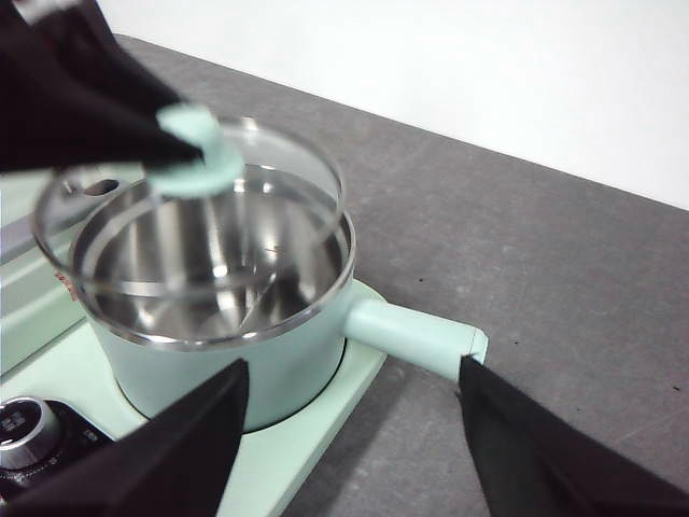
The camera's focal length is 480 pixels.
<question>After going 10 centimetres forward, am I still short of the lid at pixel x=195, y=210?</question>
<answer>Yes</answer>
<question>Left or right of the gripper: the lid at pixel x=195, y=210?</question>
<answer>Left</answer>
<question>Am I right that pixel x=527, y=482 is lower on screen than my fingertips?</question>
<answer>Yes</answer>
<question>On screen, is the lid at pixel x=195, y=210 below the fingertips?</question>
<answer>No</answer>
